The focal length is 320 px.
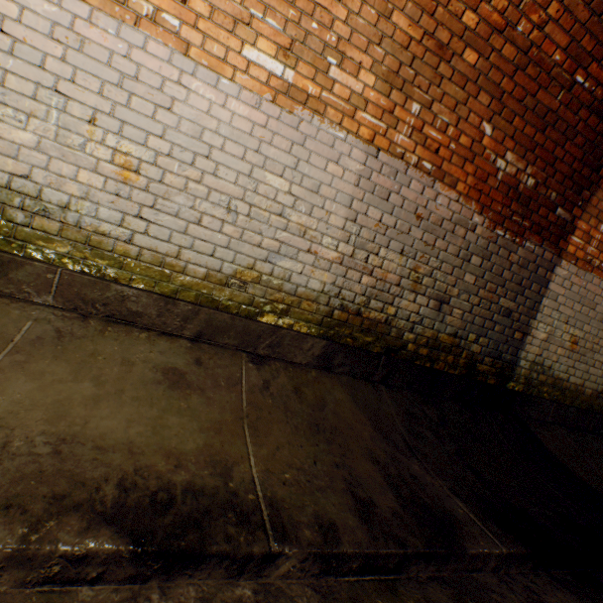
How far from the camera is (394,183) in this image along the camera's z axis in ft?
9.03

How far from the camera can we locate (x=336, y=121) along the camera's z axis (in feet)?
8.17

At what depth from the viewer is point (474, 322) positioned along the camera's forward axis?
3318mm

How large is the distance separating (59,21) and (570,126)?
14.0ft

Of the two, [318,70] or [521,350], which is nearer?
[318,70]

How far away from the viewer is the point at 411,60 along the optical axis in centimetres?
256

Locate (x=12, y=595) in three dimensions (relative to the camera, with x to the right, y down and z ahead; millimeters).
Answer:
(-795, 808, 859)

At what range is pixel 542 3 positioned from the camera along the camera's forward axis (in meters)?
2.57

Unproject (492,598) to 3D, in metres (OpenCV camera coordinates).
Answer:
(0.85, 1.32, 1.43)

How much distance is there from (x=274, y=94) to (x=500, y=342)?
328 cm

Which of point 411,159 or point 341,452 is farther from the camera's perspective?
point 411,159

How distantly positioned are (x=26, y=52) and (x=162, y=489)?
2497 mm

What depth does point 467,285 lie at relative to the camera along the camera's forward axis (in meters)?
3.21

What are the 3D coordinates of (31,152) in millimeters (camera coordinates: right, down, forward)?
(-1640, -905, 1889)

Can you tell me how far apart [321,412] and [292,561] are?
1.06m

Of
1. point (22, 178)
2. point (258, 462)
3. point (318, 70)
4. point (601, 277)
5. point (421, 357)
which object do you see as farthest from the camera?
point (601, 277)

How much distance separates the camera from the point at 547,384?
12.7 feet

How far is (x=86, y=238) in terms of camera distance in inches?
80.8

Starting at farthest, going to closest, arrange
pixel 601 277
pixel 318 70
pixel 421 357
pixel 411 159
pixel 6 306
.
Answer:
pixel 601 277 > pixel 421 357 > pixel 411 159 > pixel 318 70 > pixel 6 306

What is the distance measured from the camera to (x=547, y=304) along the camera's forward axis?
3654mm

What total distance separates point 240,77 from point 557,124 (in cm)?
305

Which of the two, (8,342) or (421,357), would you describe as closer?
(8,342)

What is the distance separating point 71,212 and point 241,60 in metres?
1.54
